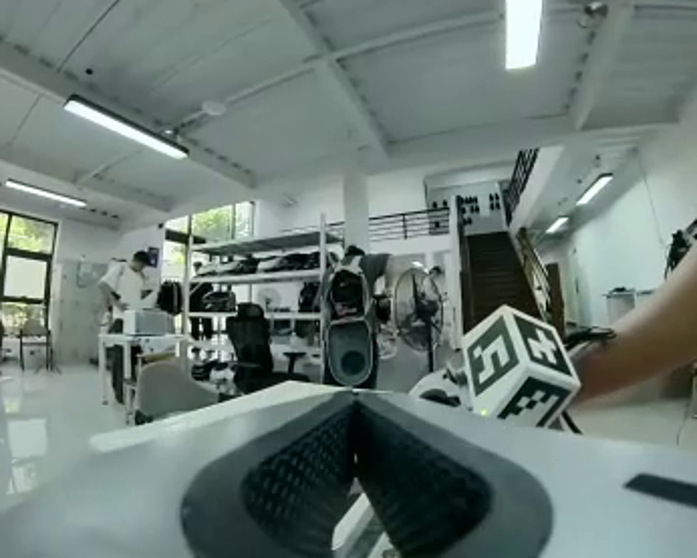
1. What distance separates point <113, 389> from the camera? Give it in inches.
120 in
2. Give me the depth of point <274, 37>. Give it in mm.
1692 mm
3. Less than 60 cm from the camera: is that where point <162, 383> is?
no
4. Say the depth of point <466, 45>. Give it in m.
1.76 m
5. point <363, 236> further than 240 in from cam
no
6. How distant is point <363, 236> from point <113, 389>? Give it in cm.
346 cm
